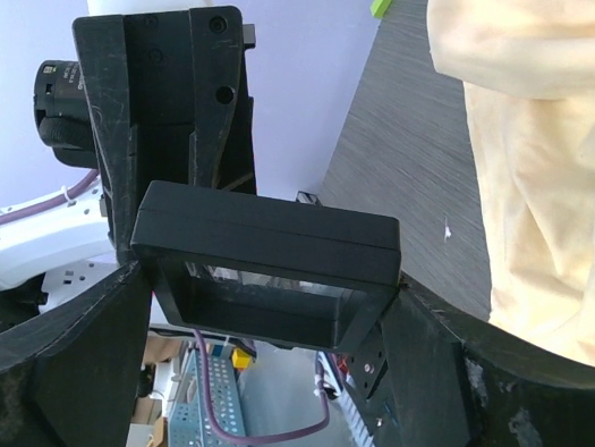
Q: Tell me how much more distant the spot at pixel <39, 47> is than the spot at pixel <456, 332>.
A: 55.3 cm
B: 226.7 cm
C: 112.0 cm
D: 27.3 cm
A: A
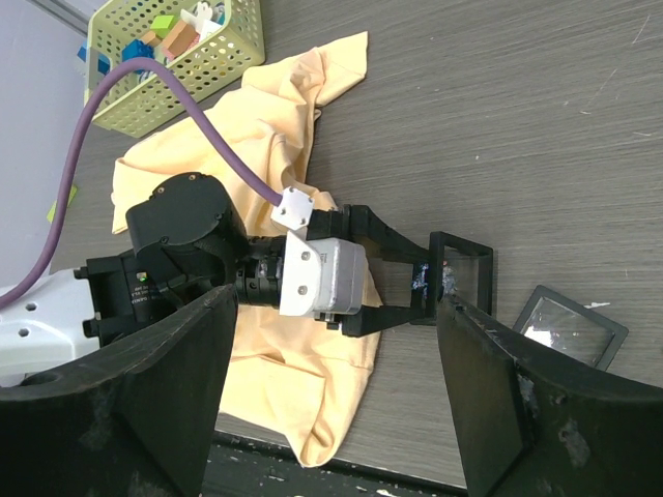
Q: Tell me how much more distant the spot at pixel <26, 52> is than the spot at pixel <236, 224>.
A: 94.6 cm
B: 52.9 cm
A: B
